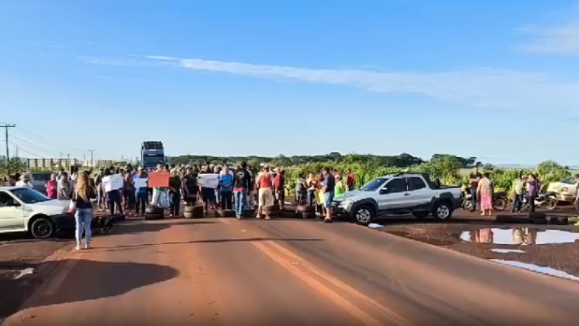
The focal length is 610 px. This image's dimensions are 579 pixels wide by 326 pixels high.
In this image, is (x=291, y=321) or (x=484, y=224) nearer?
(x=291, y=321)

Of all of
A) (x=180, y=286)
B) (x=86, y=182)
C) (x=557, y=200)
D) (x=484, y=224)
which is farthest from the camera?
(x=557, y=200)

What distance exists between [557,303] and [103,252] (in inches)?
361

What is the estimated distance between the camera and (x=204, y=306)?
8023 mm

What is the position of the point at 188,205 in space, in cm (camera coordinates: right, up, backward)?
(-364, -154, -2195)

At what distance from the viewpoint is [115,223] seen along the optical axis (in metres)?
19.6

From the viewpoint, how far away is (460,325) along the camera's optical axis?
23.2ft

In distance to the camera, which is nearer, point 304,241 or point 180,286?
point 180,286

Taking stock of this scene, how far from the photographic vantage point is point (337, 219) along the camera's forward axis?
21750 mm

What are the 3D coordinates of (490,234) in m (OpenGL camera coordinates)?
(5.91, -2.11, -17.97)

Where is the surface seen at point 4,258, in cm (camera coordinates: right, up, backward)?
(-613, -205, -1314)

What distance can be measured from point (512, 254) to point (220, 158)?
54.0 metres

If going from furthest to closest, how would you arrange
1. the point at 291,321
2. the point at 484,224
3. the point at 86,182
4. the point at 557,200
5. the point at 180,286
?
the point at 557,200 > the point at 484,224 > the point at 86,182 > the point at 180,286 > the point at 291,321

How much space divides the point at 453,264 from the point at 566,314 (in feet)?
13.0

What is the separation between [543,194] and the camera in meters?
30.7

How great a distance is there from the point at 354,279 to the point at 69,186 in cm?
1463

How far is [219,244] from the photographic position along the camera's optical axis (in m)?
14.1

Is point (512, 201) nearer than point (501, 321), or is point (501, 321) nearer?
point (501, 321)

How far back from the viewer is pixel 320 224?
762 inches

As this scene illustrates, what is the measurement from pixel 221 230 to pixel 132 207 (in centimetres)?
780

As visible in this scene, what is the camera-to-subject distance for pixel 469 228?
1978 centimetres

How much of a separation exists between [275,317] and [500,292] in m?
3.63

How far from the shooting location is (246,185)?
21.0 meters
